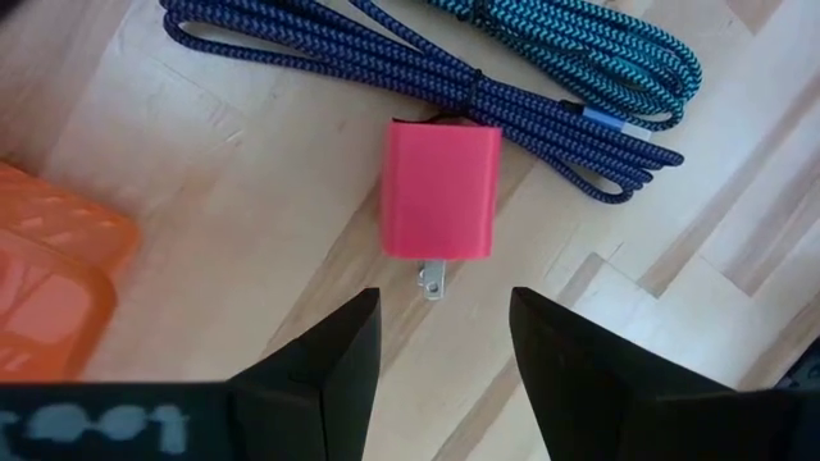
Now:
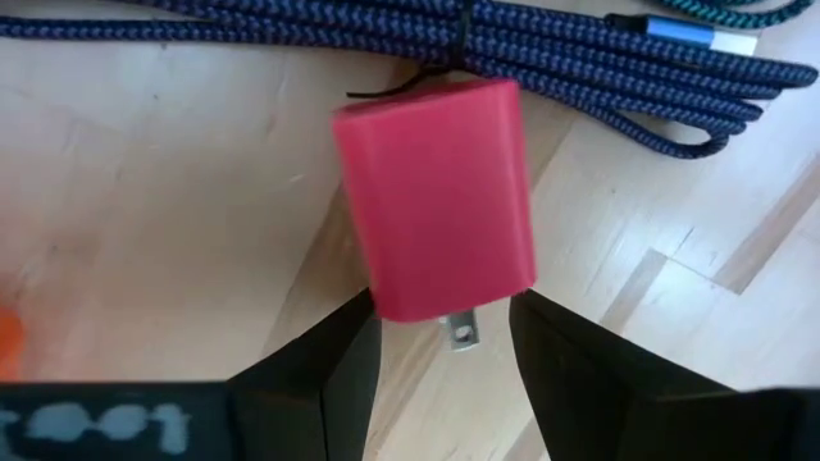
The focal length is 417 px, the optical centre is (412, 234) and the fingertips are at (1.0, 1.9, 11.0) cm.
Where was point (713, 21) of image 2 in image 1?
[625, 115]
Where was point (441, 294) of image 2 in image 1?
[425, 246]
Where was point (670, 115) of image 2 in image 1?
[598, 170]
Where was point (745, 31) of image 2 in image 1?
[643, 128]
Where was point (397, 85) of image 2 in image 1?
[424, 119]
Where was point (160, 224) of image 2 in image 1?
[256, 182]
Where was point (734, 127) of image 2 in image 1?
[637, 185]
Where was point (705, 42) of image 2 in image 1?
[617, 127]
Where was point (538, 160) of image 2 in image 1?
[509, 186]
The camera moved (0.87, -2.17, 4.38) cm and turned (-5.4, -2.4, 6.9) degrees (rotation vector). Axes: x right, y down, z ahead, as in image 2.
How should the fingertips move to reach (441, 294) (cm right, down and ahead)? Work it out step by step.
In image 1: (425, 246)
Lens distortion: small
Corrected for the turn = (425, 246) rotated by (5.4, 2.4, -6.9) degrees = (442, 204)
Shift in y = 204 - 294 = -90 px
Pixels from centre = 204 - 234 = -30 px
Depth = (focal length * move down - pixels from centre * move ahead) / shift = (417 * (-2.17) - (-30) * 4.38) / (-90) = (-904.89 - (-131.4)) / (-90) = -773.49 / (-90) = 8.6 cm
Right of the camera = (x - centre x) * depth / focal length = (441 - 412) * 8.6 / 417 = 0.6 cm
Down from the camera = (y - centre y) * depth / focal length = (294 - 234) * 8.6 / 417 = 1.2 cm
From the fingertips = (right, down, depth) - fingertips = (0.6, 1.2, 8.6) - (1.0, 1.9, 11.0) = (-0.4, -0.7, -2.4) cm
Is that point where the fingertips would close? maybe
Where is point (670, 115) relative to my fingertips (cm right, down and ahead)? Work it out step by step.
In image 1: (598, 170)
Lens distortion: small
Corrected for the turn = (598, 170) rotated by (5.4, 2.4, -6.9) degrees = (612, 103)
Shift in x = 612 - 670 = -58 px
Pixels from centre = 612 - 412 = 200 px
Depth = (focal length * move right - pixels from centre * move ahead) / shift = (417 * 0.87 - 200 * 4.38) / (-58) = (362.79 - 876) / (-58) = -513.21 / (-58) = 8.8 cm
Right of the camera = (x - centre x) * depth / focal length = (670 - 412) * 8.8 / 417 = 5.4 cm
Down from the camera = (y - centre y) * depth / focal length = (115 - 234) * 8.8 / 417 = -2.5 cm
From the fingertips = (right, down, depth) - fingertips = (5.4, -2.5, 8.8) - (1.0, 1.9, 11.0) = (4.4, -4.4, -2.2) cm
Is that point where the fingertips would close? no
